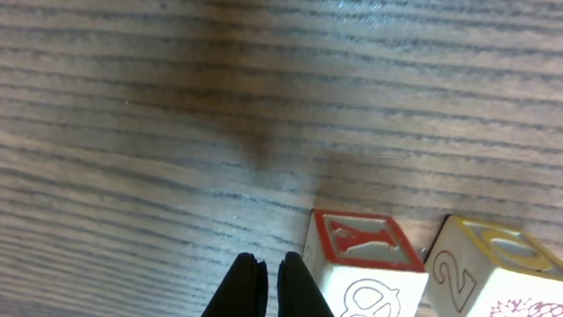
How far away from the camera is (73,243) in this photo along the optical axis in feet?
0.415

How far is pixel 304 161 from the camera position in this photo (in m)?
0.119

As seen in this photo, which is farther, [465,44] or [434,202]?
[434,202]

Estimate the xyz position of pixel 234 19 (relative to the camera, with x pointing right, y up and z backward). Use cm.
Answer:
(-1.4, 4.1, -10.0)

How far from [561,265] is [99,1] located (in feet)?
0.527

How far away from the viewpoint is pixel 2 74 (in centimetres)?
10.2

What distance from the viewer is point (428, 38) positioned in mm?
105

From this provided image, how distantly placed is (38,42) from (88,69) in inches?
0.64

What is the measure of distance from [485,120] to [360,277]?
6.5 centimetres

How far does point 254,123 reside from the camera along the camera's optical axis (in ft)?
0.369

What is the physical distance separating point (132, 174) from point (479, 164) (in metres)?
0.118

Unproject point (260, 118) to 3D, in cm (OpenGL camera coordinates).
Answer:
(-0.7, 1.3, -11.2)

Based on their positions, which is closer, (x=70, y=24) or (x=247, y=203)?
(x=70, y=24)

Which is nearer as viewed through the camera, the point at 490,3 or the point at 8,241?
the point at 490,3

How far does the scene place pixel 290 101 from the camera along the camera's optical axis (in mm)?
111

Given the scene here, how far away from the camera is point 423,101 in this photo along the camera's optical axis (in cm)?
11.3

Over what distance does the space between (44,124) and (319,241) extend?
96 mm

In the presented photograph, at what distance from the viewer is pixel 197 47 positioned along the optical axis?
10.3 centimetres

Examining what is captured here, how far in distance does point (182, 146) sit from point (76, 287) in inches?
2.99

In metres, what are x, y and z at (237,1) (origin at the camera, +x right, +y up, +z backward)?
(-0.013, 0.045, -0.099)

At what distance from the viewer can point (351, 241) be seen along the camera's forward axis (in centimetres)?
11.0
